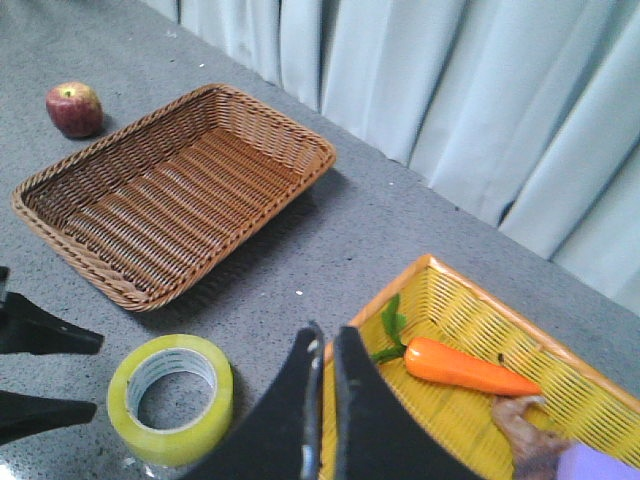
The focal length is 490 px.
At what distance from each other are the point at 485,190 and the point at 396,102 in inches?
6.81

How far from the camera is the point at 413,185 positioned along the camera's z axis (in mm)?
726

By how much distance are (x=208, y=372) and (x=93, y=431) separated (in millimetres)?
114

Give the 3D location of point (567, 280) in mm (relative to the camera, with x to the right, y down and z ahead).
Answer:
(317, 66, 641)

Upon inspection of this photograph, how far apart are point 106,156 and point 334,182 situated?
0.997 feet

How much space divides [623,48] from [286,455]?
1.694ft

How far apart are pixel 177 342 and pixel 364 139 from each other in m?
0.44

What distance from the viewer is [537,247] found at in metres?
0.66

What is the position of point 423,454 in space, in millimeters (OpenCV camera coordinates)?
(13, 29, 64)

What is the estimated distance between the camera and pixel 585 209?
59.1 centimetres

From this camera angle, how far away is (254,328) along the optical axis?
0.55 m

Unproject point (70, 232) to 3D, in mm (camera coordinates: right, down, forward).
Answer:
(-301, 3, 586)

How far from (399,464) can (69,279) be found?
22.79 inches

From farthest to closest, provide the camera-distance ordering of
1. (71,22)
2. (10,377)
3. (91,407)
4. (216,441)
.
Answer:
(71,22), (10,377), (216,441), (91,407)

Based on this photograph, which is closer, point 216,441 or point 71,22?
point 216,441

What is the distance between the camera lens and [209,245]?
1.959ft

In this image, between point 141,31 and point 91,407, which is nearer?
point 91,407

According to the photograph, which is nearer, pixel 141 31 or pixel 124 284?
pixel 124 284

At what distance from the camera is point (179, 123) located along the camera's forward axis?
68.9cm

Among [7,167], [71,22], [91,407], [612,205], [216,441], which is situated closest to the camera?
[91,407]

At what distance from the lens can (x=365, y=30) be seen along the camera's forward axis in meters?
0.65

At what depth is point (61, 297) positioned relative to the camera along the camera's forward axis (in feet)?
1.78

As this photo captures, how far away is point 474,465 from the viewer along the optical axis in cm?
47.1
